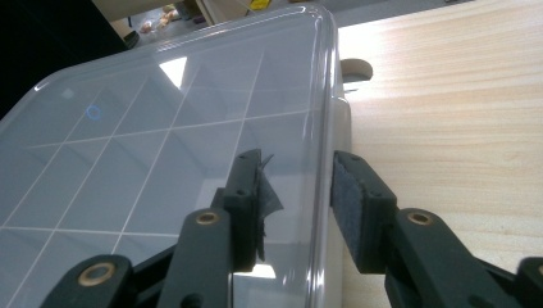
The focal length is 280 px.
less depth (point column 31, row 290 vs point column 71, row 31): Point column 31, row 290
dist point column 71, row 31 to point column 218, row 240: 148.6 cm
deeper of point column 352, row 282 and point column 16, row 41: Point column 16, row 41
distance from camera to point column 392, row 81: 24.1 cm
